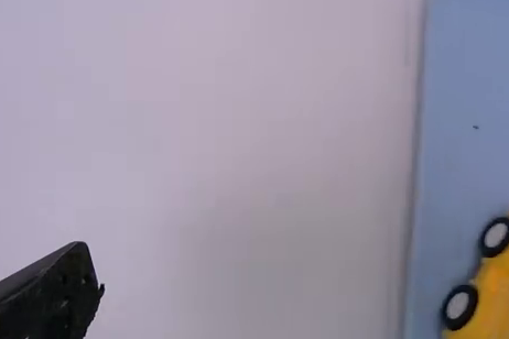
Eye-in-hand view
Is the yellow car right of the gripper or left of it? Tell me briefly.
Relative to the end effector, the yellow car falls on the right.
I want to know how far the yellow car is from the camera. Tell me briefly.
Seen from the camera, the yellow car lies at a depth of 235 mm.
